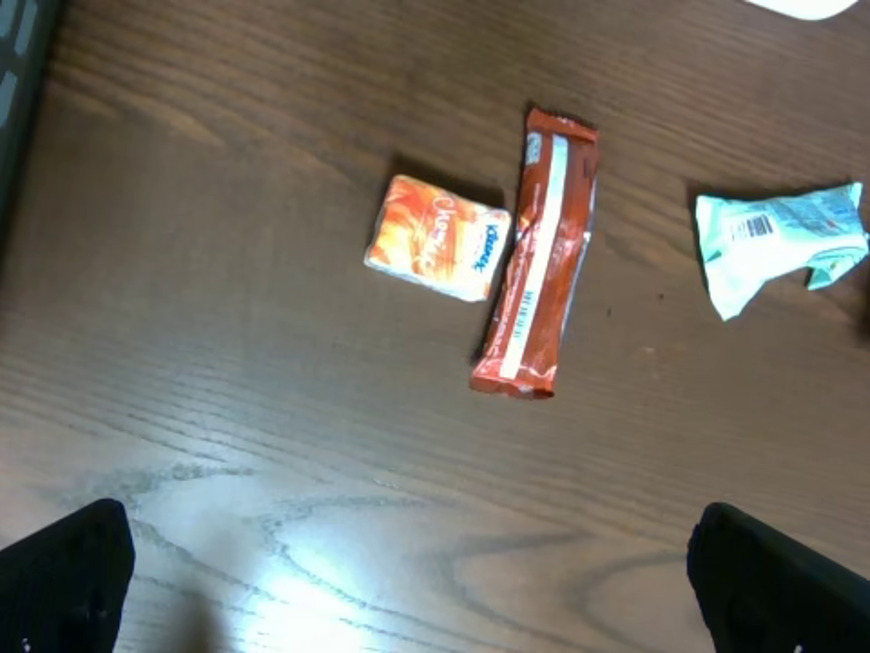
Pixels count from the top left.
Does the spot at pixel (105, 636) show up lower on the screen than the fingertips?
yep

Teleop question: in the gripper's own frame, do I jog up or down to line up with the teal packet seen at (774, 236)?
down

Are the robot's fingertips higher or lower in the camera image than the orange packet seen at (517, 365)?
lower

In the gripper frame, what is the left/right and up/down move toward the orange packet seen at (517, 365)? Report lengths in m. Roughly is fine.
right by 0.07 meters; down by 0.10 meters

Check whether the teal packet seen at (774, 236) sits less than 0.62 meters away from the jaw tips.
yep

